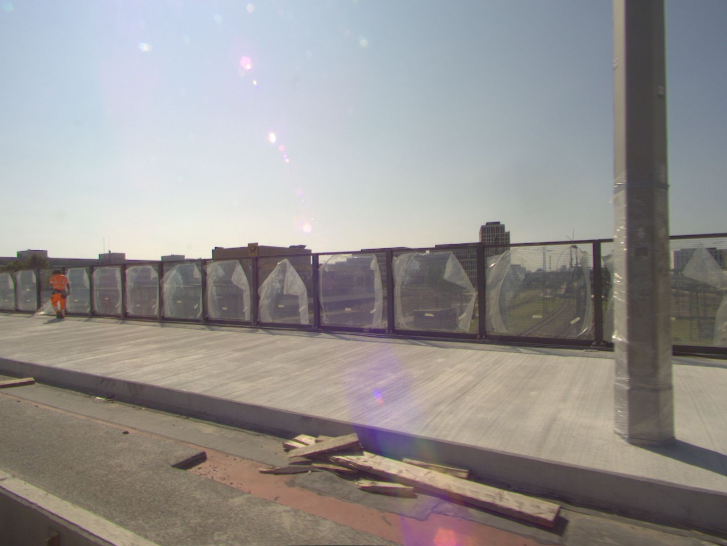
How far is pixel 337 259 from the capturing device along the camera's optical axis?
1063 cm

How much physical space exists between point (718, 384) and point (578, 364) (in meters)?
1.58

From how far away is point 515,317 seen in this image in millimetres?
8719

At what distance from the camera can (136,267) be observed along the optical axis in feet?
47.5

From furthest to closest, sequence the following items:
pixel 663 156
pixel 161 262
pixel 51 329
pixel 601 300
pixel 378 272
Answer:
pixel 161 262, pixel 51 329, pixel 378 272, pixel 601 300, pixel 663 156

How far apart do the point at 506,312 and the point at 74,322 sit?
42.0 feet

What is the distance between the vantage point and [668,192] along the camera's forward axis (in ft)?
12.4

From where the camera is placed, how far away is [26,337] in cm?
1028

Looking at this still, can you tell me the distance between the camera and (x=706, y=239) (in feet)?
24.3

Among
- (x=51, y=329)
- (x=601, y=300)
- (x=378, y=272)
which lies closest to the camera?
(x=601, y=300)

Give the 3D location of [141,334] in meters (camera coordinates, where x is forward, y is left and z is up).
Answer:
(10.59, 5.46, -1.45)

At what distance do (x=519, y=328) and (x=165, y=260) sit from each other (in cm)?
1067

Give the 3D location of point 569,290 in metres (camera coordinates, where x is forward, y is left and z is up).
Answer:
(8.32, -3.70, -0.30)

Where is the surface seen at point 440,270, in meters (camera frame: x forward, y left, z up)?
(9.47, -1.59, 0.05)

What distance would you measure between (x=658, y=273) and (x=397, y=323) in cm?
638

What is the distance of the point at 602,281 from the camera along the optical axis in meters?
7.99

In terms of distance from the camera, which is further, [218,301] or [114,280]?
[114,280]

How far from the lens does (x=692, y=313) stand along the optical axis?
751cm

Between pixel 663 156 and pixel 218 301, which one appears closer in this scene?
pixel 663 156

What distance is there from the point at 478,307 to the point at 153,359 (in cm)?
620

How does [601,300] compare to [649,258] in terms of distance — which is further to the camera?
[601,300]

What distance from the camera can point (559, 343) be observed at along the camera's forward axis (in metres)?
8.37

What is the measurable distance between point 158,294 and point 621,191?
43.3 ft
